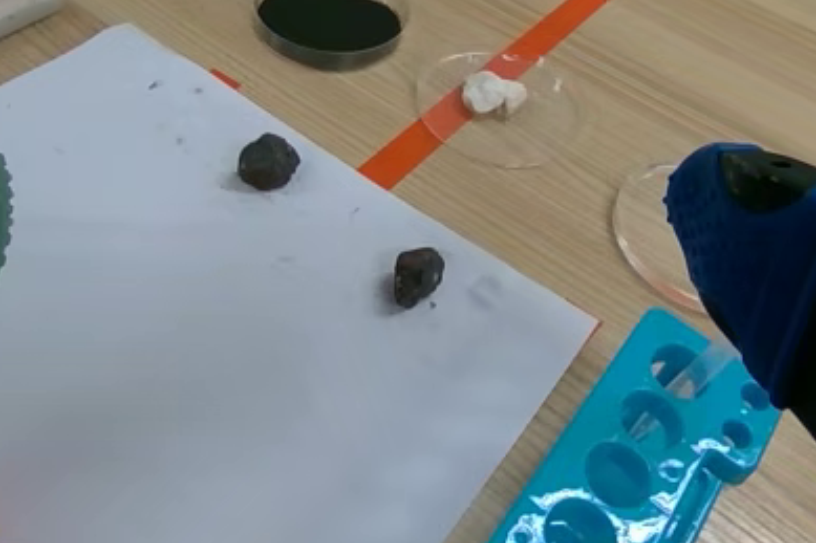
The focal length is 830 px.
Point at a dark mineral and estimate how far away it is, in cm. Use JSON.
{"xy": [267, 164], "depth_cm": 37.4}
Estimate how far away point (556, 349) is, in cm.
34.3
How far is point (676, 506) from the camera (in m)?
0.23
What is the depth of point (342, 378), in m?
0.32
